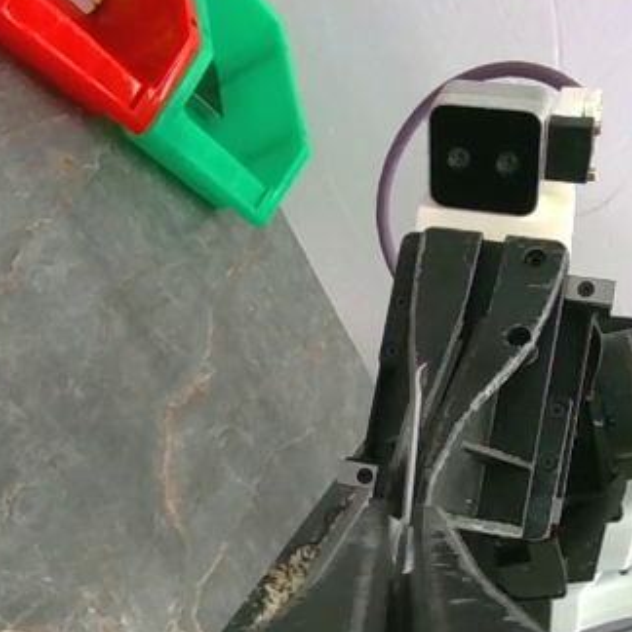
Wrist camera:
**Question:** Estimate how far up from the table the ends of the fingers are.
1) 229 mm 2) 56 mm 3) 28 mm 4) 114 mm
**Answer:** 1

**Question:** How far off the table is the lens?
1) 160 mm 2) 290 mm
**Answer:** 2

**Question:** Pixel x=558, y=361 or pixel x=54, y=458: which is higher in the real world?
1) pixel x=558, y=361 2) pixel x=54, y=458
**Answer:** 1

